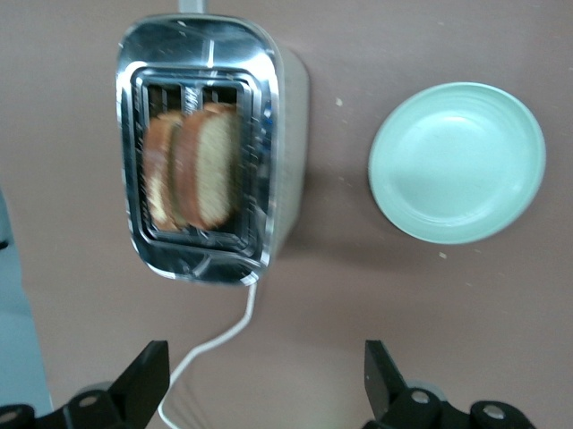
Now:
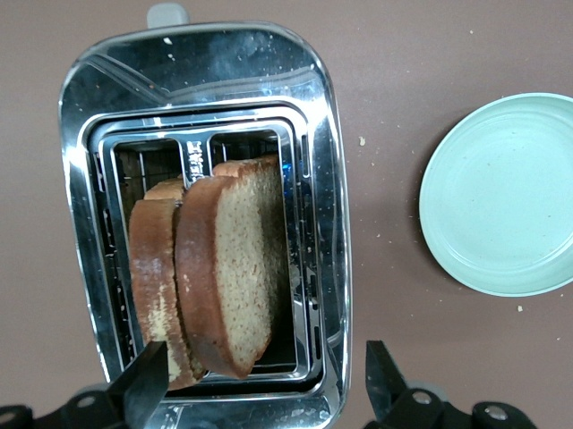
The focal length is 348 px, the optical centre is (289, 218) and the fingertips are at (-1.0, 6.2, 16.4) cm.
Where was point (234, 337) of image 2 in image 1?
[201, 203]
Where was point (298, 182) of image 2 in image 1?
[252, 123]
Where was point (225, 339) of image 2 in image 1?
[196, 201]
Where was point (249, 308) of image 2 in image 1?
[213, 191]
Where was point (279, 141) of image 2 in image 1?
[242, 95]
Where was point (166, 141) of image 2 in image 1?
[177, 85]
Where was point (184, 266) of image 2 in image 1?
[179, 156]
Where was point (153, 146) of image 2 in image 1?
[171, 87]
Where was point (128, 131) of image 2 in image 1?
[156, 76]
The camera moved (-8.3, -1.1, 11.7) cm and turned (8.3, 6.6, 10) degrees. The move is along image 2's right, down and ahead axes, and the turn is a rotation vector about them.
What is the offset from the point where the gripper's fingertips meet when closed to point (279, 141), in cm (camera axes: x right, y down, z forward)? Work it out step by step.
Same point in image 1: (242, 95)
Lens distortion: small
With the camera's turn undone = (242, 95) rotated by (-8.3, -6.6, -10) degrees = (187, 160)
Shift in x = 187 - 279 = -92 px
Pixels from centre = 187 - 289 = -102 px
Depth = (focal length * move right - pixels from centre * move ahead) / shift = (348 * (-8.3) - (-102) * 11.7) / (-92) = (-2888.4 - (-1193.4)) / (-92) = -1695 / (-92) = 18.4 cm
Right of the camera = (x - centre x) * depth / focal length = (279 - 289) * 18.4 / 348 = -0.5 cm
Down from the camera = (y - centre y) * depth / focal length = (141 - 218) * 18.4 / 348 = -4.1 cm
From the fingertips = (right, down, depth) - fingertips = (-0.5, -4.1, 18.4) - (-1.0, 6.2, 16.4) = (0.5, -10.3, 2.0) cm
Would the fingertips close on that exact spot? no
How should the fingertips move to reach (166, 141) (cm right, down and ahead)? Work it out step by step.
Same point in image 1: (177, 85)
Lens distortion: small
With the camera's turn undone = (177, 85) rotated by (-8.3, -6.6, -10) degrees = (119, 160)
Shift in x = 119 - 166 = -47 px
Pixels from centre = 119 - 289 = -170 px
Depth = (focal length * move right - pixels from centre * move ahead) / shift = (348 * (-8.3) - (-170) * 11.7) / (-47) = (-2888.4 - (-1989)) / (-47) = -899.4 / (-47) = 19.1 cm
Right of the camera = (x - centre x) * depth / focal length = (166 - 289) * 19.1 / 348 = -6.8 cm
Down from the camera = (y - centre y) * depth / focal length = (141 - 218) * 19.1 / 348 = -4.2 cm
From the fingertips = (right, down, depth) - fingertips = (-6.8, -4.2, 19.1) - (-1.0, 6.2, 16.4) = (-5.8, -10.4, 2.7) cm
Would the fingertips close on that exact spot? no
